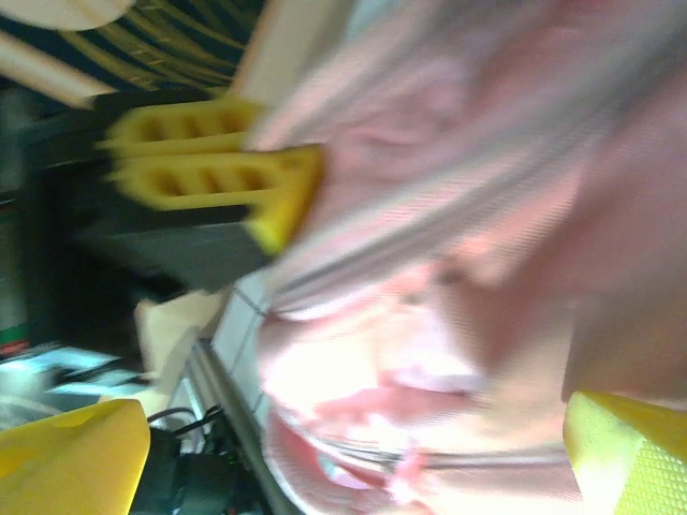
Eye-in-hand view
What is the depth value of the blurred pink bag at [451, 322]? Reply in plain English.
Estimated at 105 millimeters.
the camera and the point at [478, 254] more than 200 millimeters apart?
no
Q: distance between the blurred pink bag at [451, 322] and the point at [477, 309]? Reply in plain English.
They're about 7 millimeters apart.
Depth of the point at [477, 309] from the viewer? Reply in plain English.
Its depth is about 103 millimeters.
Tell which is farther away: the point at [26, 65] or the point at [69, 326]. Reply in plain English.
I think the point at [26, 65].
